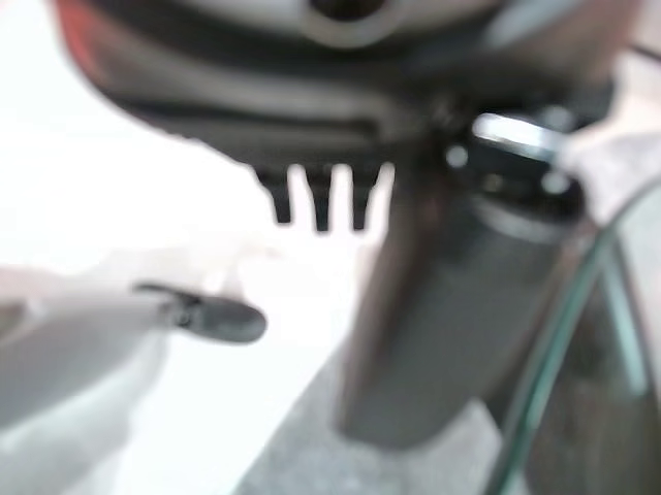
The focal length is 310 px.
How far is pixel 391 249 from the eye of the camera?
3.03 inches

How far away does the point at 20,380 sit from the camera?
0.18 metres

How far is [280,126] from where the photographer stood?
0.06m

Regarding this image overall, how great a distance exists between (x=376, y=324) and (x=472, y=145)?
0.169ft

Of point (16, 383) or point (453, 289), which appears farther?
point (16, 383)

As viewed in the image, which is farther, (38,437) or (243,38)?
(38,437)

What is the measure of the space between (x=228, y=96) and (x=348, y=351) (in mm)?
84

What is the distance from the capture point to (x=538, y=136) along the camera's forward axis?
0.179ft

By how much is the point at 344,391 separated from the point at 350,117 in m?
0.10

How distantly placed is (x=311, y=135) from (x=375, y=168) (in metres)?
0.02

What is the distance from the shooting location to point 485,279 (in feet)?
0.20

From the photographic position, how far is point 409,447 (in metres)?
0.13

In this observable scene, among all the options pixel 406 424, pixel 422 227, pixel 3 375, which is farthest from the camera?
pixel 3 375

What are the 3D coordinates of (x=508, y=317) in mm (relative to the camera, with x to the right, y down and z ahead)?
(36, 13, 69)

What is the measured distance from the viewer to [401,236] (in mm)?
73

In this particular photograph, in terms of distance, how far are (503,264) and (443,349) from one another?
0.103 ft

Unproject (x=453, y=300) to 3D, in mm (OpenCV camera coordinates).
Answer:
(24, 9, 68)

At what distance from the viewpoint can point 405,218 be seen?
71mm

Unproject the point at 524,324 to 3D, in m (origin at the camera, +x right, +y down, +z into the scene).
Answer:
(0.041, 0.015, 0.071)

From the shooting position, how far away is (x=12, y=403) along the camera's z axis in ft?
0.56

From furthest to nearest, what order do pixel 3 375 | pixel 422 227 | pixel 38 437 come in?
pixel 38 437 > pixel 3 375 > pixel 422 227

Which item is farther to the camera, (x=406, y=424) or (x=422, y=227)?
(x=406, y=424)

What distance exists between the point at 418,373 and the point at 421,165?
0.06 m
